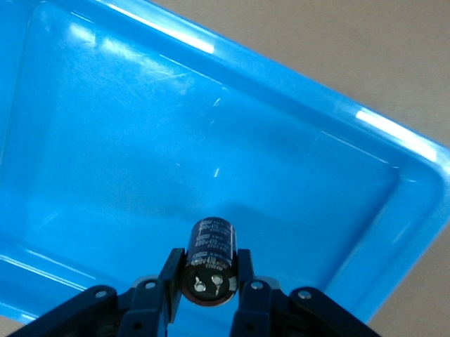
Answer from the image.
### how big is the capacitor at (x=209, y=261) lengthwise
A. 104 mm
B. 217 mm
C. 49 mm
C.

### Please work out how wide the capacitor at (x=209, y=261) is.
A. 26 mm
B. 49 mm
A.

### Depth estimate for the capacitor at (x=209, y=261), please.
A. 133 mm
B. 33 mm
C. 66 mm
A.

